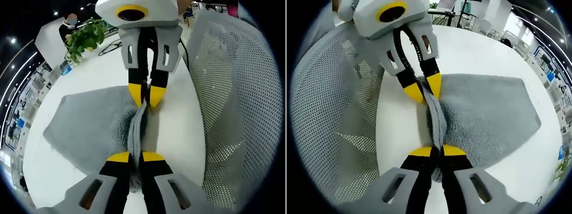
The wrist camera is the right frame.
Query: Could you estimate how much farther the spot at [508, 56] is from the camera than the spot at [446, 121]? A rough figure will do.
Result: The distance from the camera to the spot at [508, 56] exceeds that to the spot at [446, 121] by 28 centimeters.
Query: I'd like the distance from the camera to the spot at [434, 86]. A rough figure will do.
Result: The spot at [434, 86] appears at a camera distance of 14 centimeters.
Query: dist the spot at [512, 125] to the spot at [434, 86]? A rough figure will do.
Result: The spot at [434, 86] lies at a distance from the spot at [512, 125] of about 15 centimeters.
Query: What's the depth to the spot at [392, 151]? A rough figure will do.
Result: The camera's distance to the spot at [392, 151] comes out to 12 centimeters.
